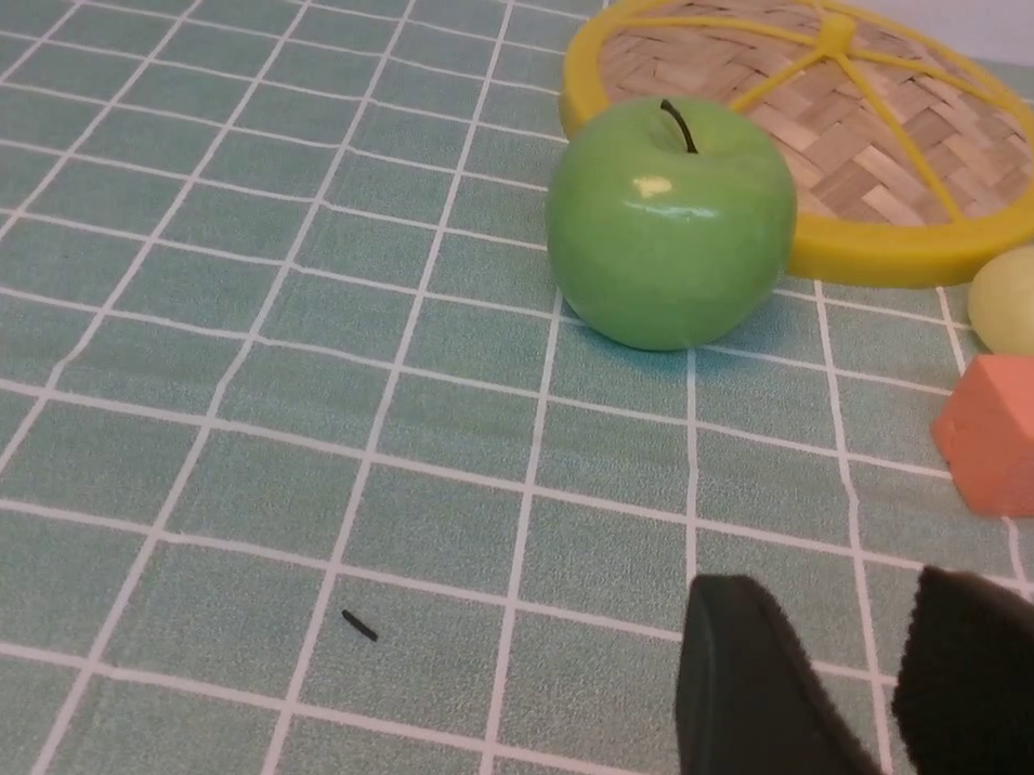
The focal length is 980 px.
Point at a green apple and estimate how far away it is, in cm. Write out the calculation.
Location: (669, 193)
Opposite edges: (671, 100), (671, 349)
Size in the image = 349 − 100 = 249 px
Actual size ≈ 7.9 cm
Depth = focal length × actual size ÷ size in the image = 980 × 7.9 ÷ 249 = 31.1 cm
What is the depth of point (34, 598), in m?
0.239
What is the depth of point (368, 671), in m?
0.238
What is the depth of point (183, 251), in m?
0.347
